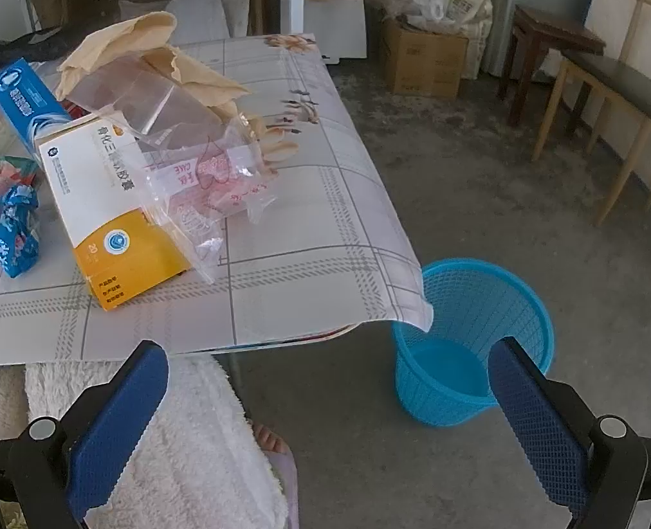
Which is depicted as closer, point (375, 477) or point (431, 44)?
point (375, 477)

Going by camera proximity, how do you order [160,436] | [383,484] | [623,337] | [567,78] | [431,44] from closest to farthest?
[160,436]
[383,484]
[623,337]
[567,78]
[431,44]

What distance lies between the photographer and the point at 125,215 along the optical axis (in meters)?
0.242

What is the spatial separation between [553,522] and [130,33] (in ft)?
2.891

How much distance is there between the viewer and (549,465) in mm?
69

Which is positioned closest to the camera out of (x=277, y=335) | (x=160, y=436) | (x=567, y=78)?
(x=160, y=436)

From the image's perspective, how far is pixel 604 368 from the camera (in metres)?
0.716

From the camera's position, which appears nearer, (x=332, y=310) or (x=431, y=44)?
(x=332, y=310)

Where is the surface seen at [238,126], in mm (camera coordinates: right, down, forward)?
(-71, -112, 307)

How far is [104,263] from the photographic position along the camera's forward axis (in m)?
0.229

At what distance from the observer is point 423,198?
3.436 feet

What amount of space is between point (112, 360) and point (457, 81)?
5.233ft

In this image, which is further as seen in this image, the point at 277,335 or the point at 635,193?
the point at 635,193

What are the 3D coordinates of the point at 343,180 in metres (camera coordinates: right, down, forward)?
(0.016, -0.075, 0.351)

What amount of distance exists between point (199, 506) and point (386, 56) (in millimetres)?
1648

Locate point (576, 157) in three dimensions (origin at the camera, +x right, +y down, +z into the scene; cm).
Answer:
(95.6, -39.4, 126.2)

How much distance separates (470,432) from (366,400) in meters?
0.200

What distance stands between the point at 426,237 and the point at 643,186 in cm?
103.5

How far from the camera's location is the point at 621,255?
37.19 inches

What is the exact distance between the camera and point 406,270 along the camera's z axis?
11.90 inches

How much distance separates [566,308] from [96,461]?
98.2 centimetres

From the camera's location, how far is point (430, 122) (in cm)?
132.4

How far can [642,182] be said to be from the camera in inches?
45.72
